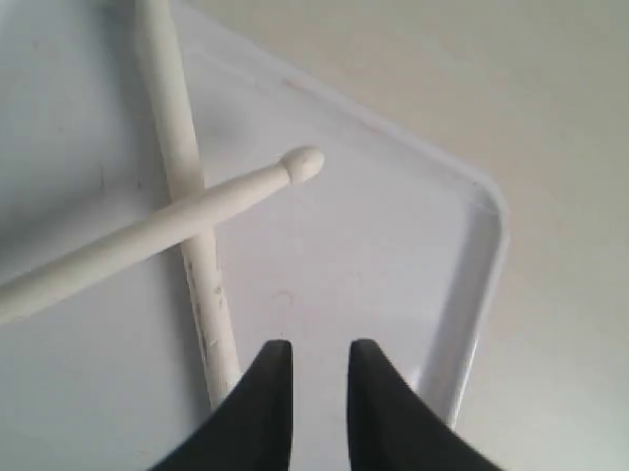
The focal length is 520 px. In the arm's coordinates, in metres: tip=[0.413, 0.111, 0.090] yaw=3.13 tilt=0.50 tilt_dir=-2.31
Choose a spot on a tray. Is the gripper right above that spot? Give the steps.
Tray: at (381, 249)
Spot straight below the gripper: (228, 313)
Offset right in the picture: about 0.074 m
Offset up in the picture: about 0.028 m
Picture right, in the arm's axes = (cos(yaw), sin(yaw)) = (cos(3.13), sin(3.13)) = (-1.000, 0.012)
Picture up, in the arm's axes = (-sin(yaw), cos(yaw)) = (-0.012, -1.000)
Move = offset right * picture right + offset up * picture up = 0.074 * (-1.000, 0.012) + 0.028 * (-0.012, -1.000) = (-0.074, -0.027) m
Target = tip + move = (0.413, 0.111) + (-0.074, -0.027) = (0.339, 0.084) m
Length of the move = sqrt((-0.074)^2 + (-0.027)^2) = 0.079 m
Lined up (within 0.02 m)? 0.079 >= 0.02, so no
